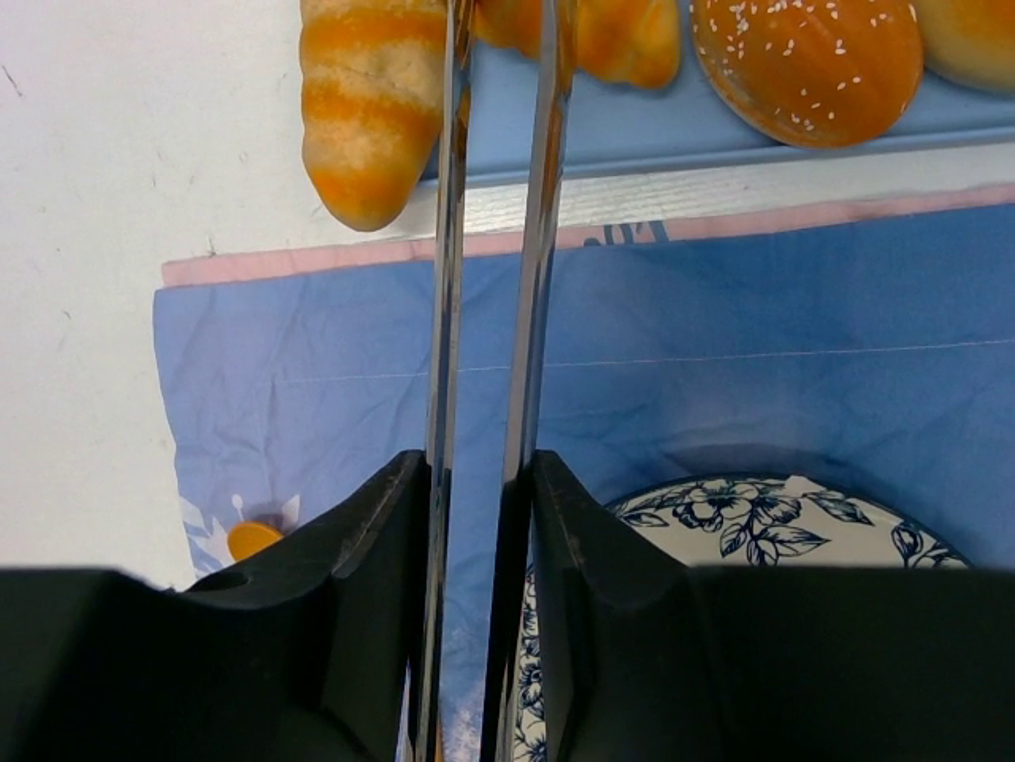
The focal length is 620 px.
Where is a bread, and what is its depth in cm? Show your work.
Location: (371, 54)
Edge pixels: (303, 115), (441, 115)
Span in the image = 441 - 303 = 138 px
True span ~ 5.1 cm
Depth = focal length * true span / span in the image = 620 * 5.1 / 138 = 22.9 cm
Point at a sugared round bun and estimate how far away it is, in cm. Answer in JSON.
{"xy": [819, 72], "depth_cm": 18.8}
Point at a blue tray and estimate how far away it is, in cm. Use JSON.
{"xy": [622, 127], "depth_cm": 24.0}
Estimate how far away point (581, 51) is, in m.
0.20
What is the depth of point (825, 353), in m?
0.24
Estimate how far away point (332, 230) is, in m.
0.28
